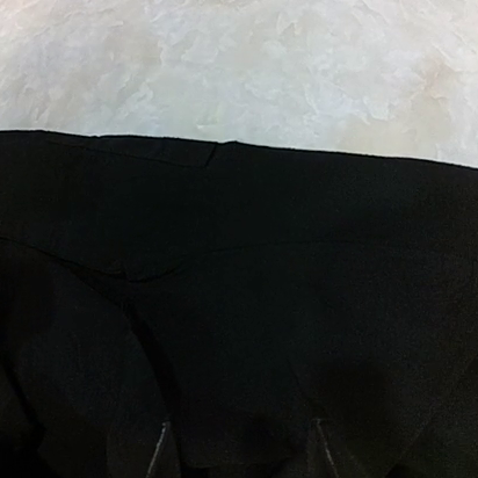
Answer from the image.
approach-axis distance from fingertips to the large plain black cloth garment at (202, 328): 11.0 centimeters
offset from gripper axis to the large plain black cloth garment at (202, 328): 1.9 centimeters left / 4.8 centimeters down
